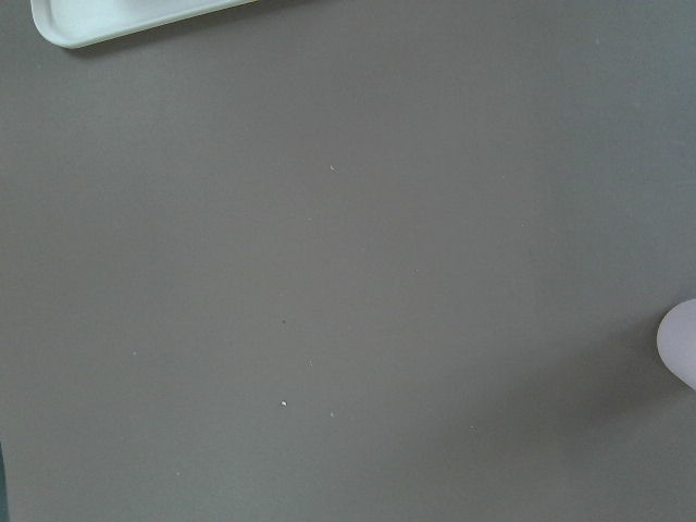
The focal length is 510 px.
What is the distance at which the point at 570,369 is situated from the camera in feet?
1.167

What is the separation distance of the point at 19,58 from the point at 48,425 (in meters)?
0.303

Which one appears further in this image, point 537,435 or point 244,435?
point 244,435

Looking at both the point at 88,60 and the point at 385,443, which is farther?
the point at 88,60

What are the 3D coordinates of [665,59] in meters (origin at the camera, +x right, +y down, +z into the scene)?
(0.222, -0.144, 0.353)

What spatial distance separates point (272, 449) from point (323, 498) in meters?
0.052

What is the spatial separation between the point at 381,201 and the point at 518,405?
0.176 m

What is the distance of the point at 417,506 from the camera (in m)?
0.367

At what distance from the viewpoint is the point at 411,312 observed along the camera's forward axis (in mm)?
371

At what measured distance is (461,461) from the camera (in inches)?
14.33

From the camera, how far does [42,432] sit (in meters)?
0.407

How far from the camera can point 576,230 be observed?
0.358 m

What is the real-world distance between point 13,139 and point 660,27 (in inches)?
19.87

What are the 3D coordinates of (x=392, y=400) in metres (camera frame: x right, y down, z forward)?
(0.032, 0.100, 0.371)

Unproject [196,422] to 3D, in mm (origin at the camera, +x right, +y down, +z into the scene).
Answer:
(-117, 122, 390)

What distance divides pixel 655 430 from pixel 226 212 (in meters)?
0.345

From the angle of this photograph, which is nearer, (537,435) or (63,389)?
(537,435)

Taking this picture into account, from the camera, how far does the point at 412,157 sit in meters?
0.374

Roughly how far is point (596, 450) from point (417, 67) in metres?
0.302

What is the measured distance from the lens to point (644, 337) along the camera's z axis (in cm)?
35.0

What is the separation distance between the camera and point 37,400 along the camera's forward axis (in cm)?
40.8
